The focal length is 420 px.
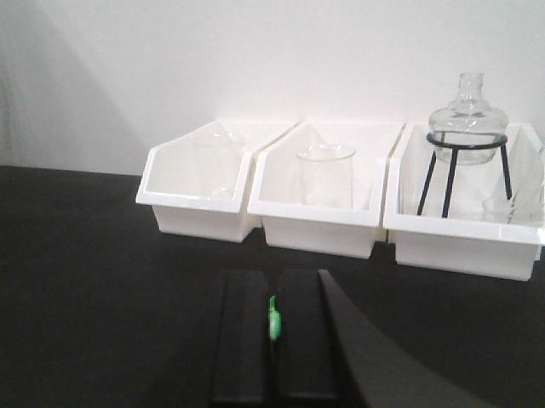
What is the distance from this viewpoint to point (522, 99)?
54.9 cm

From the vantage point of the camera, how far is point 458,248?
16.79 inches

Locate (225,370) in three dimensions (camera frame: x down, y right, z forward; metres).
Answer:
(0.032, -0.008, 0.075)

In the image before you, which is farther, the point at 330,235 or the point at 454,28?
the point at 454,28

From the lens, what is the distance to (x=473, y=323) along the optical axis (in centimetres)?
36.9

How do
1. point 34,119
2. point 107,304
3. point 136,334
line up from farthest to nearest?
point 34,119 > point 107,304 > point 136,334

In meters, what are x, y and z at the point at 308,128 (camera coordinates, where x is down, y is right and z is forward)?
(-0.094, 0.056, 0.643)

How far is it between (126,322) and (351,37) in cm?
46.8

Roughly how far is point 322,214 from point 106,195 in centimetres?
44.6

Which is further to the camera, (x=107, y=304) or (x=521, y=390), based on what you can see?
(x=107, y=304)

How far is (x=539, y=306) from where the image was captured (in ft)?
1.26

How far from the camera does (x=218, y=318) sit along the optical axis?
0.304 feet

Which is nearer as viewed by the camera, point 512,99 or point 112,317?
point 112,317

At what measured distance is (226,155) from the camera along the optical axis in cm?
64.5

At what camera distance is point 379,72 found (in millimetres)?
602

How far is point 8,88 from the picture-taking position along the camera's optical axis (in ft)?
2.89

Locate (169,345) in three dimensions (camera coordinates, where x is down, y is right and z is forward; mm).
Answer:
(138, -91, 373)

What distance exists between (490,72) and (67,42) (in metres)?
0.71

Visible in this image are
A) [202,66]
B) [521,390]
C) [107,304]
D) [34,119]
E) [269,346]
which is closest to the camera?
[269,346]

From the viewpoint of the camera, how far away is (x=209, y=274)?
476 millimetres

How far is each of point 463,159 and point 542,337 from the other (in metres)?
0.18

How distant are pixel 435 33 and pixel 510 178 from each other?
0.21m

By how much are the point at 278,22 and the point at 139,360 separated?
494 mm
